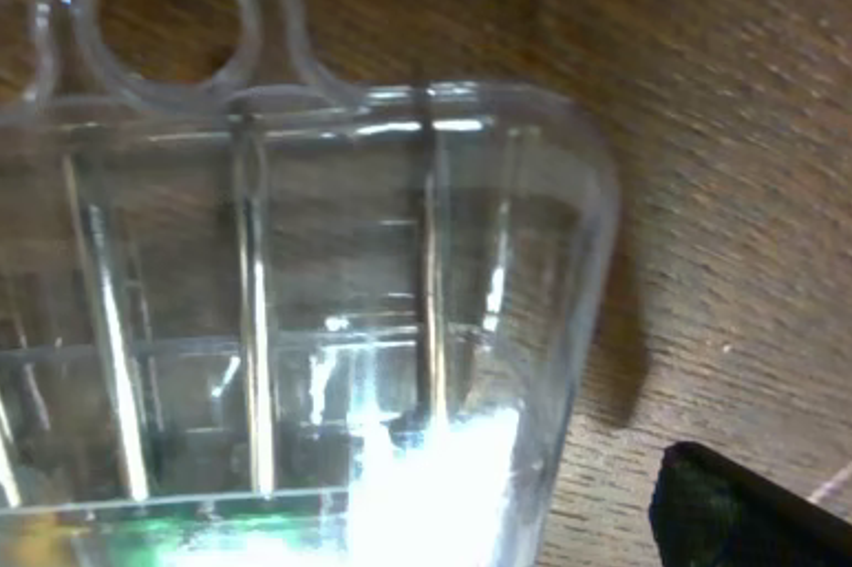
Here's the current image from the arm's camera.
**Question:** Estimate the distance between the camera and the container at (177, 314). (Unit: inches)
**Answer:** 3.1

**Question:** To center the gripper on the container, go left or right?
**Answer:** left

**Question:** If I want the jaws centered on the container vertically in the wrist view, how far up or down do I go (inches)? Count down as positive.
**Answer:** -1.2

